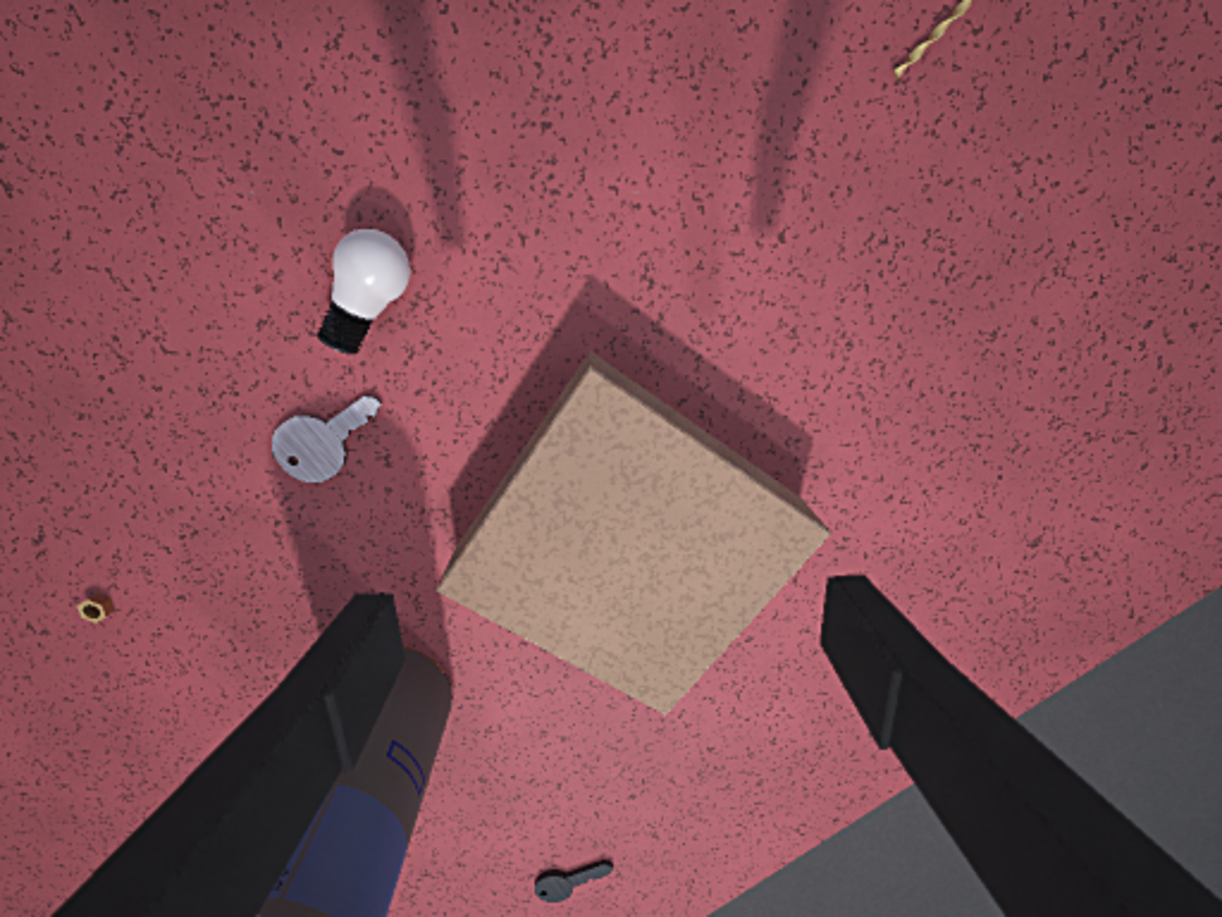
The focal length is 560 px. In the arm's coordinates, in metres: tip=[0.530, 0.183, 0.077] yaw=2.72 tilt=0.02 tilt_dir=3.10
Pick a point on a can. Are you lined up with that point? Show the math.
Can: at (371, 808)
Where the gripper would land: (604, 490)
Gap right in the picture ≈ -0.078 m
Gap up in the picture ≈ -0.087 m
Picture right, in the arm's axes = (cos(yaw), sin(yaw)) = (cos(2.72), sin(2.72)) = (-0.912, 0.409)
Picture up, in the arm's axes = (-sin(yaw), cos(yaw)) = (-0.409, -0.912)
Move = gap right × picture right + gap up × picture up = -0.078 × (-0.912, 0.409) + (-0.087) × (-0.409, -0.912) = (0.107, 0.047) m
Goal = tip + move = (0.530, 0.183) + (0.107, 0.047) = (0.637, 0.230) m
Distance to move = √(0.107² + 0.047²) = 0.117 m
Lined up (within 0.02 m)? 0.117 ≥ 0.02, so no
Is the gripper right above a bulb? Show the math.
Bulb: at (361, 287)
Where the gripper would land: (604, 490)
Gap right in the picture ≈ -0.073 m
Gap up in the picture ≈ 0.067 m
Picture right, in the arm's axes = (cos(yaw), sin(yaw)) = (cos(2.72), sin(2.72)) = (-0.912, 0.409)
Picture up, in the arm's axes = (-sin(yaw), cos(yaw)) = (-0.409, -0.912)
Move = gap right × picture right + gap up × picture up = -0.073 × (-0.912, 0.409) + 0.067 × (-0.409, -0.912) = (0.039, -0.091) m
Goal = tip + move = (0.530, 0.183) + (0.039, -0.091) = (0.569, 0.092) m
Distance to move = √(0.039² + (-0.091)²) = 0.099 m
Lined up (within 0.02 m)? 0.099 ≥ 0.02, so no
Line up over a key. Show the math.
Key: at (321, 440)
Where the gripper would land: (604, 490)
Gap right in the picture ≈ -0.104 m
Gap up in the picture ≈ 0.012 m
Picture right, in the arm's axes = (cos(yaw), sin(yaw)) = (cos(2.72), sin(2.72)) = (-0.912, 0.409)
Picture up, in the arm's axes = (-sin(yaw), cos(yaw)) = (-0.409, -0.912)
Move = gap right × picture right + gap up × picture up = -0.104 × (-0.912, 0.409) + 0.012 × (-0.409, -0.912) = (0.090, -0.053) m
Goal = tip + move = (0.530, 0.183) + (0.090, -0.053) = (0.620, 0.130) m
Distance to move = √(0.090² + (-0.053)²) = 0.104 m
Lined up to begin with (within 0.02 m)? 0.104 ≥ 0.02, so no
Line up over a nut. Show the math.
Nut: at (94, 612)
Where the gripper would land: (604, 490)
Gap right in the picture ≈ -0.212 m
Gap up in the picture ≈ -0.057 m
Picture right, in the arm's axes = (cos(yaw), sin(yaw)) = (cos(2.72), sin(2.72)) = (-0.912, 0.409)
Picture up, in the arm's axes = (-sin(yaw), cos(yaw)) = (-0.409, -0.912)
Move = gap right × picture right + gap up × picture up = -0.212 × (-0.912, 0.409) + (-0.057) × (-0.409, -0.912) = (0.217, -0.035) m
Goal = tip + move = (0.530, 0.183) + (0.217, -0.035) = (0.747, 0.148) m
Distance to move = √(0.217² + (-0.035)²) = 0.220 m
Lined up to begin with (within 0.02 m)? 0.220 ≥ 0.02, so no
